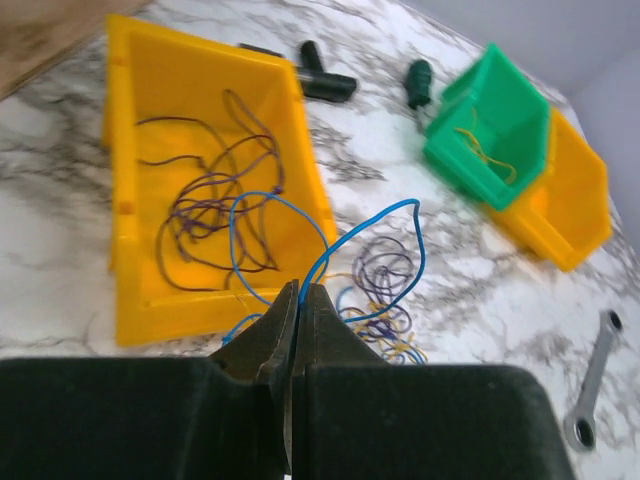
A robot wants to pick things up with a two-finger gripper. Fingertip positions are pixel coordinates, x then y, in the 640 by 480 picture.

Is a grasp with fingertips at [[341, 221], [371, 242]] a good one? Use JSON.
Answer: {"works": true}

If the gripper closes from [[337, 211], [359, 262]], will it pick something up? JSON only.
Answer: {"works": true}

